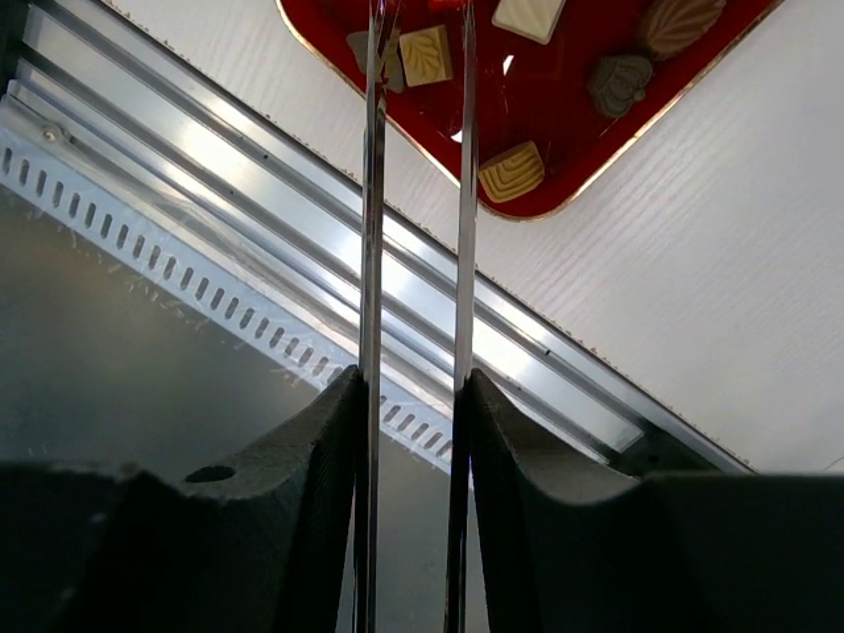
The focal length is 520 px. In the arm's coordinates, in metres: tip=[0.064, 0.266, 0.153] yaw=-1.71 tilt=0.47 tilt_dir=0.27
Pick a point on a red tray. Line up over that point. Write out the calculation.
Red tray: at (541, 102)
Spot straight below the gripper: (472, 236)
Error right in the image ≈ 0.030 m
Error up in the image ≈ 0.067 m
Image right, in the arm's axes = (cos(yaw), sin(yaw)) = (cos(-1.71), sin(-1.71)) = (-0.139, -0.990)
Image up, in the arm's axes = (-sin(yaw), cos(yaw)) = (0.990, -0.139)
Move = error right × image right + error up × image up = 0.030 × (-0.139, -0.990) + 0.067 × (0.990, -0.139) = (0.062, -0.039) m
Goal = tip + move = (0.064, 0.266) + (0.062, -0.039) = (0.126, 0.227) m
Distance to move = √(0.062² + (-0.039)²) = 0.073 m
Lined up to begin with (within 0.02 m)? 0.073 ≥ 0.02, so no
